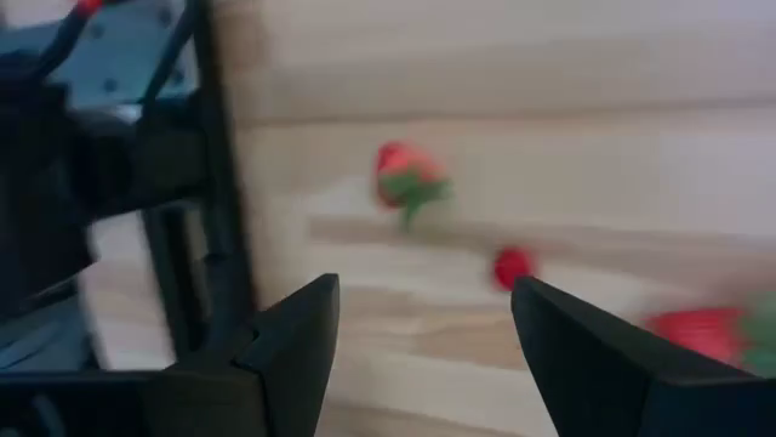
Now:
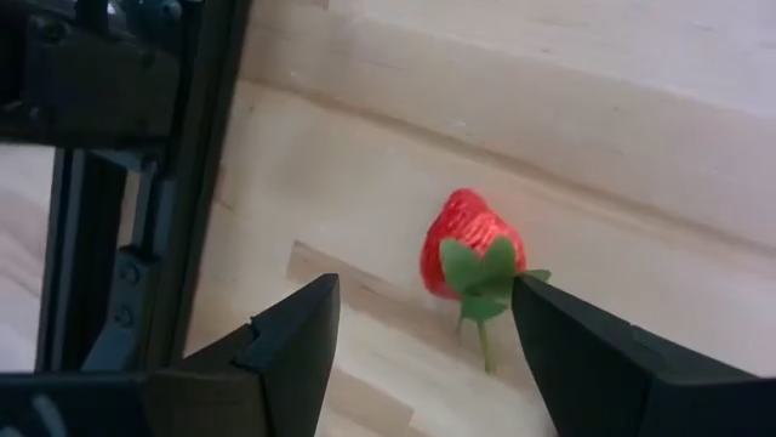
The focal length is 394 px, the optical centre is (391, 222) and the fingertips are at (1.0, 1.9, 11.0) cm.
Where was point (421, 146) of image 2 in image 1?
[359, 126]
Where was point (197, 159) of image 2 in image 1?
[227, 189]
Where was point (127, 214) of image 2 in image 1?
[197, 237]
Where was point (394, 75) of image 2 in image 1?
[325, 92]
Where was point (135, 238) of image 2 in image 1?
[209, 250]
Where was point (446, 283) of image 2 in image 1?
[387, 199]
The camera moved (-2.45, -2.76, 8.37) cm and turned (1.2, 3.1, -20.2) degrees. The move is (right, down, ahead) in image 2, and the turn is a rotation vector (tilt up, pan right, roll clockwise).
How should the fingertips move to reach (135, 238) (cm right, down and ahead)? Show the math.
In image 1: (209, 250)
Lens distortion: small
Without the rotation = (209, 250) rotated by (-1.2, -3.1, 20.2) degrees = (183, 189)
Parallax in y = 189 - 238 = -49 px
Pixels from centre = 189 - 222 = -33 px
Depth = (focal length * move down - pixels from centre * move ahead) / parallax = (394 * (-2.76) - (-33) * 8.37) / (-49) = (-1087.44 - (-276.21)) / (-49) = -811.23 / (-49) = 16.6 cm
Right of the camera = (x - centre x) * depth / focal length = (135 - 391) * 16.6 / 394 = -10.8 cm
Down from the camera = (y - centre y) * depth / focal length = (238 - 222) * 16.6 / 394 = 0.7 cm
Offset = (right, down, depth) - fingertips = (-10.8, 0.7, 16.6) - (1.0, 1.9, 11.0) = (-11.8, -1.2, 5.6) cm
Would the fingertips close on that exact spot? no
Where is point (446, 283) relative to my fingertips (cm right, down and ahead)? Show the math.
In image 1: (387, 199)
Lens distortion: small
Without the rotation = (387, 199) rotated by (-1.2, -3.1, 20.2) degrees = (373, 203)
Parallax in y = 203 - 283 = -80 px
Pixels from centre = 203 - 222 = -19 px
Depth = (focal length * move down - pixels from centre * move ahead) / parallax = (394 * (-2.76) - (-19) * 8.37) / (-80) = (-1087.44 - (-159.03)) / (-80) = -928.41 / (-80) = 11.6 cm
Right of the camera = (x - centre x) * depth / focal length = (446 - 391) * 11.6 / 394 = 1.6 cm
Down from the camera = (y - centre y) * depth / focal length = (283 - 222) * 11.6 / 394 = 1.8 cm
Offset = (right, down, depth) - fingertips = (1.6, 1.8, 11.6) - (1.0, 1.9, 11.0) = (0.6, -0.1, 0.6) cm
Would the fingertips close on that exact spot? maybe
